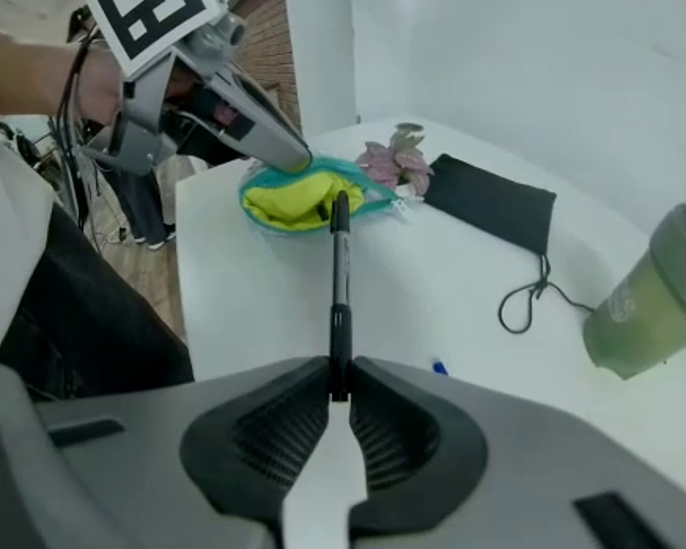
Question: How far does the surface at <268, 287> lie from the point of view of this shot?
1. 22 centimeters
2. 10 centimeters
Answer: 1

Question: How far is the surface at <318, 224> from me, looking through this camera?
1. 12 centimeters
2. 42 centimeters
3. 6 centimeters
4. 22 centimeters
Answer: 4

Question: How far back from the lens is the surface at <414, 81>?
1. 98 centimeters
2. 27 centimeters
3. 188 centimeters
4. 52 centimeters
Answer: 4

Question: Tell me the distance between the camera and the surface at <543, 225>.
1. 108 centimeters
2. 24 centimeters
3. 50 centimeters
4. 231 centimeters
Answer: 2

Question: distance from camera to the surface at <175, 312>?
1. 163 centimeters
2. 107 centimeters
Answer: 2

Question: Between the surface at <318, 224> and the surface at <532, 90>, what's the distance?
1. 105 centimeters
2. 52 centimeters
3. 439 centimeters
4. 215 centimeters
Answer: 2

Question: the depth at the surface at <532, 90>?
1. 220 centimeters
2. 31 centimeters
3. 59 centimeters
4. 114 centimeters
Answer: 2

